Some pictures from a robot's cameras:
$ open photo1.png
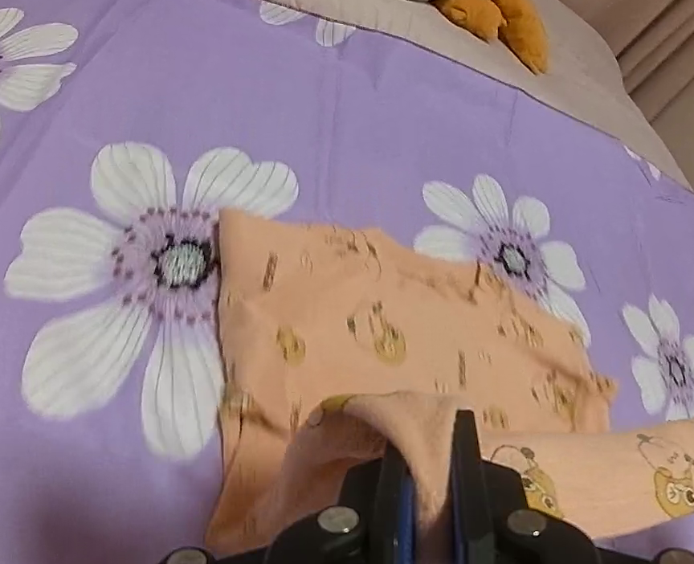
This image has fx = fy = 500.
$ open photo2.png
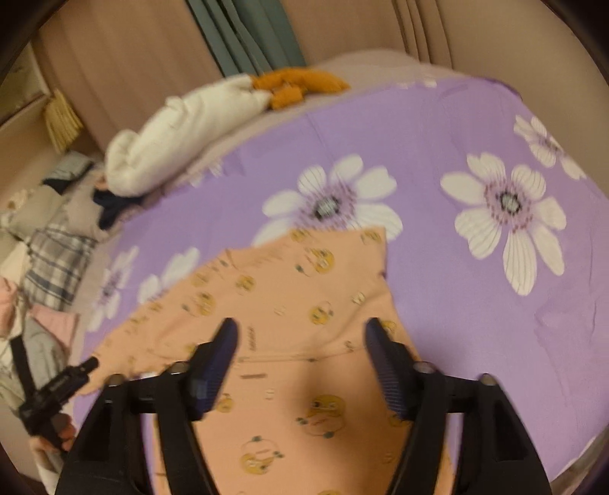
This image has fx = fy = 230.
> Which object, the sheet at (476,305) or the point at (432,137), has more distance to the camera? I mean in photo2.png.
point at (432,137)
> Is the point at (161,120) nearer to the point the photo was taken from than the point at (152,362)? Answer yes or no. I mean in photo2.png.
No.
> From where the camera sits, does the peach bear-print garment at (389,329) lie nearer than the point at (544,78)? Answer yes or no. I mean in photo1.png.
Yes.
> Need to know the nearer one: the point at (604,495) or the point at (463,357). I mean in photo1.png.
point at (604,495)
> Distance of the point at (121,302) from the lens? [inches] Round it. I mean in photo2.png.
16
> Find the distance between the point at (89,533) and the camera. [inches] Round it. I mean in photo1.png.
8
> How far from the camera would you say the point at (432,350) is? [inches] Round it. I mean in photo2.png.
7
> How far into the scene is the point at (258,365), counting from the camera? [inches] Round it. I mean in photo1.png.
11
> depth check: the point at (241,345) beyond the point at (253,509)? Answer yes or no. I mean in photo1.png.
Yes.
